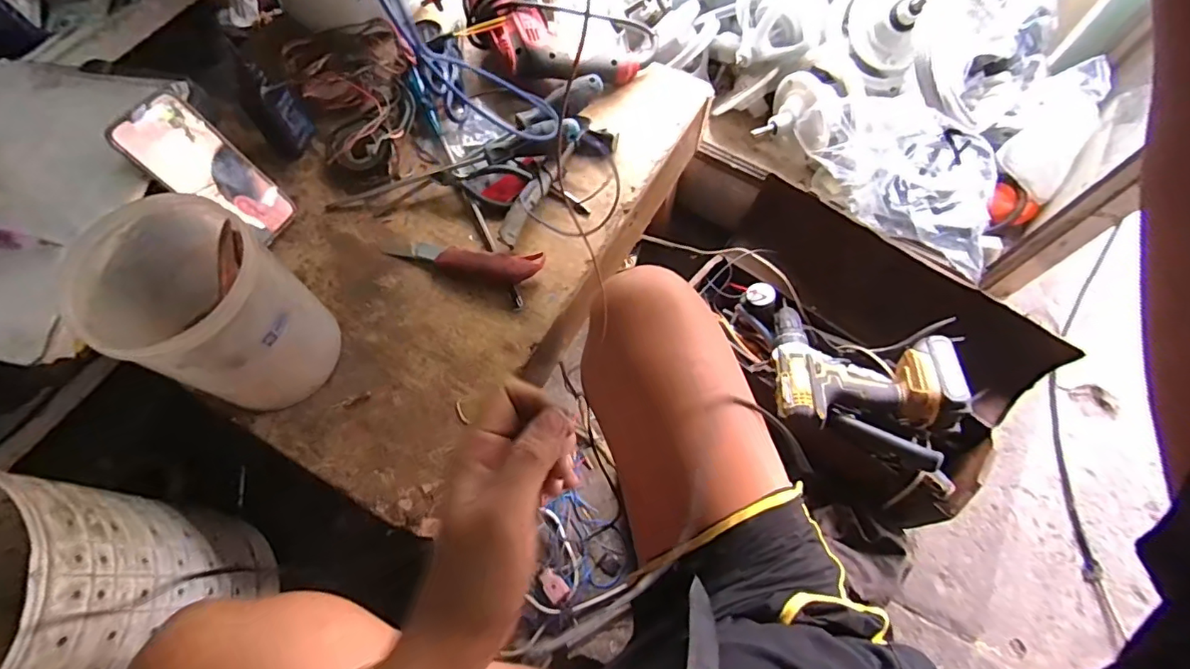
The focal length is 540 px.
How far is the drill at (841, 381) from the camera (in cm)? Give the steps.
Edges: (773, 363), (968, 386)
Actual size across the line of sight ≈ 27.2 cm
Apparent size = √((968 − 773)² + (386 − 363)²) = 196 px
Depth = focal length × actual size / apparent size = 540 × 27.2 / 196 = 74.9 cm
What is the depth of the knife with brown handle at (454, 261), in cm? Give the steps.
Edges: (383, 251), (544, 265)
Actual size across the line of sight ≈ 17.9 cm
Apparent size = √((544 − 383)² + (265 − 251)²) = 162 px
Depth = focal length × actual size / apparent size = 540 × 17.9 / 162 = 59.7 cm
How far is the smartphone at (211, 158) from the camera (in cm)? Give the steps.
Edges: (128, 110), (280, 231)
Actual size across the line of sight ≈ 20.8 cm
Apparent size = √((280 − 128)² + (231 − 110)²) = 194 px
Depth = focal length × actual size / apparent size = 540 × 20.8 / 194 = 57.9 cm
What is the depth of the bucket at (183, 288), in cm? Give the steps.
Edges: (70, 247), (341, 351)
Actual size across the line of sight ≈ 26.1 cm
Apparent size = √((341 − 70)² + (351 − 247)²) = 290 px
Depth = focal length × actual size / apparent size = 540 × 26.1 / 290 = 48.6 cm
